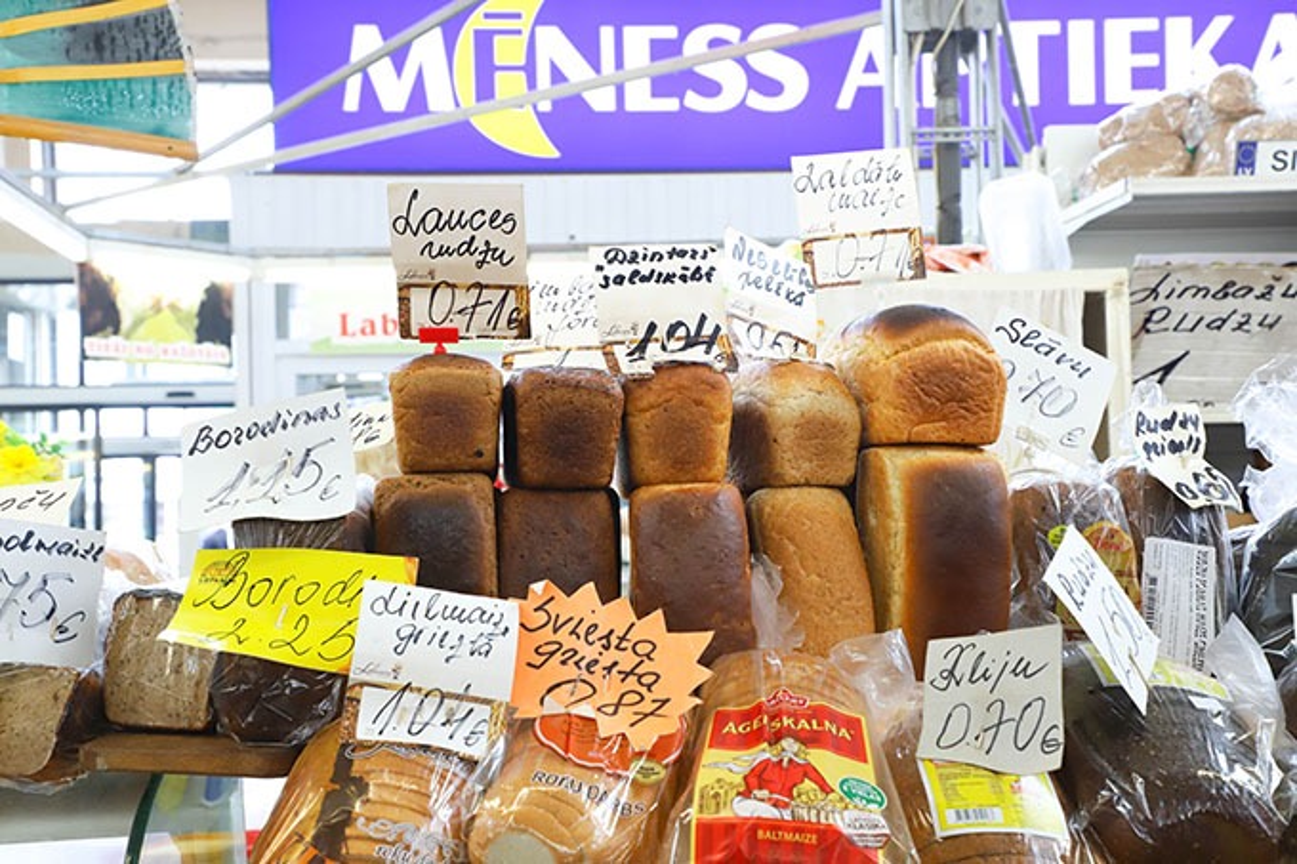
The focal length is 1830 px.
I need to know if the cardboard price card located at 281,603 is closer than 60 cm to the camera.
A) Yes B) No
B) No
Estimate the true distance between the white bread loaf with shiny crust located at 935,540 and the cardboard price card located at 281,603.
A) 32 cm B) 54 cm
B) 54 cm
Along the viewing direction, how far away is the white price tag card located at 1105,615?
A) 52 cm B) 143 cm C) 31 cm D) 86 cm
B) 143 cm
checking depth order, the white bread loaf with shiny crust located at 935,540 or the spot at pixel 901,189 nearer the camera?
A) the white bread loaf with shiny crust located at 935,540 B) the spot at pixel 901,189
A) the white bread loaf with shiny crust located at 935,540
